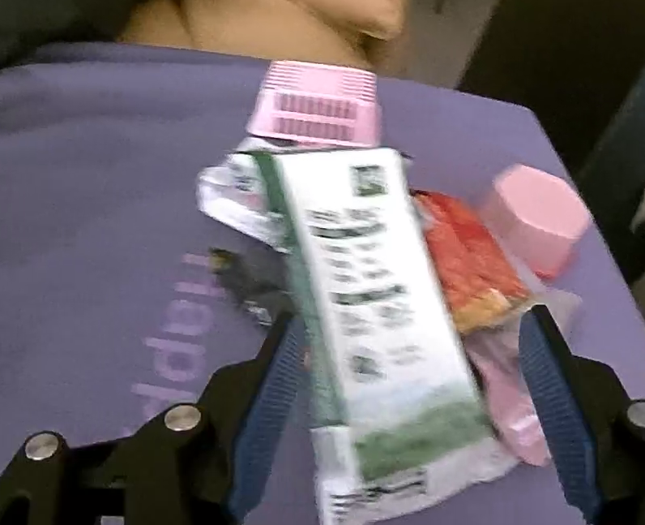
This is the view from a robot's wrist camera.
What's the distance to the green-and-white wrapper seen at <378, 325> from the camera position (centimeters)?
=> About 18.6 cm.
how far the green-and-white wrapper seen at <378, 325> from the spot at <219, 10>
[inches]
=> approx 17.6 in
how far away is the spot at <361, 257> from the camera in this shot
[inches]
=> Somewhere near 7.7 in.
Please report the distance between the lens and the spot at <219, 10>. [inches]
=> The depth is 19.3 in.
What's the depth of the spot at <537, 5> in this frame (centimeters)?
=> Around 59.6 cm.
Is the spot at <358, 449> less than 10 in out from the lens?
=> yes
